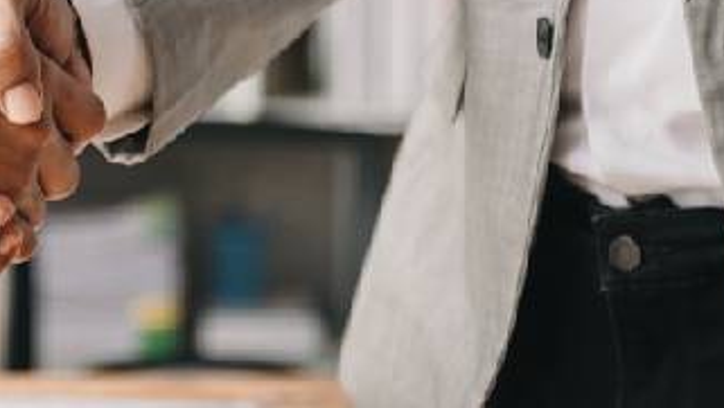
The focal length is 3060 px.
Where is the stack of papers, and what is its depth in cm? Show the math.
Location: (102, 282)
Edge pixels: (46, 366), (161, 199)
Size in the image = √((161 − 46)² + (366 − 199)²) = 203 px
True size ≈ 26.3 cm
Distance from the camera = focal length × true size / size in the image = 3060 × 26.3 / 203 = 396.4 cm
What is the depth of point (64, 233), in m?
3.93
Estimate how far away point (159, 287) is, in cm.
396.6
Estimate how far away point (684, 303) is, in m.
2.02
